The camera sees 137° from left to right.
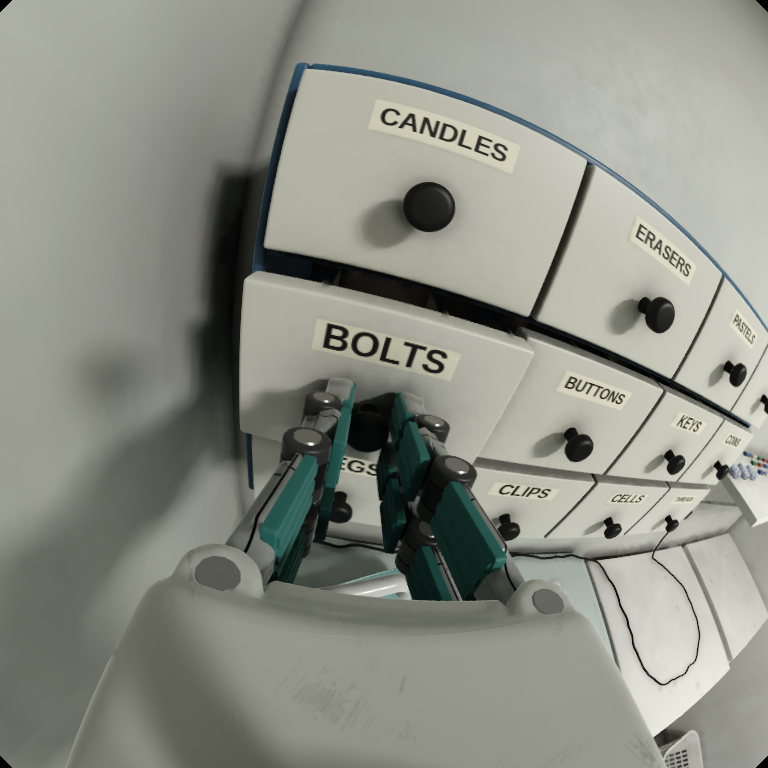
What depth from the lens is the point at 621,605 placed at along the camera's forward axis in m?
0.54

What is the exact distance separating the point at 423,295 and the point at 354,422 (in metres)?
0.18

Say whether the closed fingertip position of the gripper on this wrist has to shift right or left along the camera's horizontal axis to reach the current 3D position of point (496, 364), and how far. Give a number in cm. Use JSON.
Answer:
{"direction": "right", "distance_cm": 6.4}

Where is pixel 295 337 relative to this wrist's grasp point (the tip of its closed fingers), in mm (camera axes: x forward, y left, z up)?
(2, 34, 51)

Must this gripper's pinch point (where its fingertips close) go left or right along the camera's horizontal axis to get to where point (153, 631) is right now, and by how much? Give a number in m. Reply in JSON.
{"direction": "left", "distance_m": 0.022}

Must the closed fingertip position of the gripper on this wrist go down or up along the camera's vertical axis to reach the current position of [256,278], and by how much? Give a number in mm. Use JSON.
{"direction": "up", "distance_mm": 78}

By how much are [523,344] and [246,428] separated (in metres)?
0.16

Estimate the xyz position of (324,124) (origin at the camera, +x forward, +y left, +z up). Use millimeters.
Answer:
(112, 27, 118)

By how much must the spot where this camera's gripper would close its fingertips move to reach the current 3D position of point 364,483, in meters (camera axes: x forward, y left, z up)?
(0.091, 0.007, -0.046)

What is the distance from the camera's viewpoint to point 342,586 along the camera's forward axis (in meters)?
0.38

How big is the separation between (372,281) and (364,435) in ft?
0.57

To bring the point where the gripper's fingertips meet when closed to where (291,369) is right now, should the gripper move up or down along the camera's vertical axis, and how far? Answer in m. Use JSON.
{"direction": "up", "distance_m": 0.037}

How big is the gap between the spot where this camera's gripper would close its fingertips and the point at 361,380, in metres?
0.04

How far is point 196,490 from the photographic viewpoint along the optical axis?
1.071ft

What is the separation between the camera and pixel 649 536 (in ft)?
2.30

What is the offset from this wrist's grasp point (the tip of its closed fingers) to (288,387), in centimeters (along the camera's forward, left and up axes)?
(1.8, 4.2, 2.8)

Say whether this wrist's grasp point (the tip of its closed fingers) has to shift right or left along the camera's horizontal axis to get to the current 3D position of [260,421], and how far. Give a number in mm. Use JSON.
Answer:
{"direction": "left", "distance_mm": 63}

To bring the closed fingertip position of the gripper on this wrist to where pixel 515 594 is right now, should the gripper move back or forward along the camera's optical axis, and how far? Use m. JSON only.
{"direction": "back", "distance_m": 0.094}

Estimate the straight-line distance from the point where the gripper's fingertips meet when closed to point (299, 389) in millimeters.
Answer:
48

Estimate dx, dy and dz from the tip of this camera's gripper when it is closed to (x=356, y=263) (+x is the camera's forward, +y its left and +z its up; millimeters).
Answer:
(4, 5, 88)
